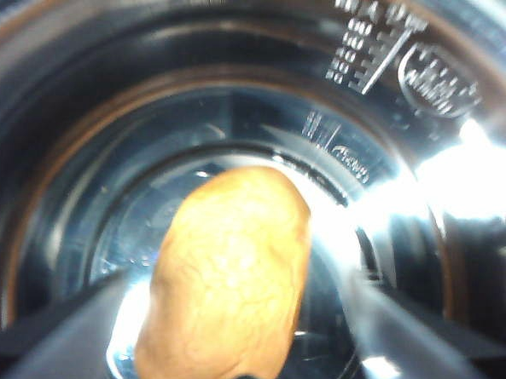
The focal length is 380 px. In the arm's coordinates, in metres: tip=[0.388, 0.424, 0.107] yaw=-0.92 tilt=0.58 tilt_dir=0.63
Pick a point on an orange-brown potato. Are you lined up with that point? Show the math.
Orange-brown potato: pixel (233, 264)
Where the gripper would land: (239, 277)
Error right in the image ≈ -0.002 m
Error up in the image ≈ 0.003 m
Image right, in the arm's axes = (cos(yaw), sin(yaw)) = (cos(-0.92), sin(-0.92)) = (0.606, -0.796)
Image up, in the arm's axes = (-sin(yaw), cos(yaw)) = (0.796, 0.606)
Move = error right × image right + error up × image up = -0.002 × (0.606, -0.796) + 0.003 × (0.796, 0.606) = (0.001, 0.003) m
Goal = tip + move = (0.388, 0.424) + (0.001, 0.003) = (0.389, 0.427) m
Distance to move = √(0.001² + 0.003²) = 0.003 m
Lined up (within 0.02 m)? 0.003 < 0.02, so yes
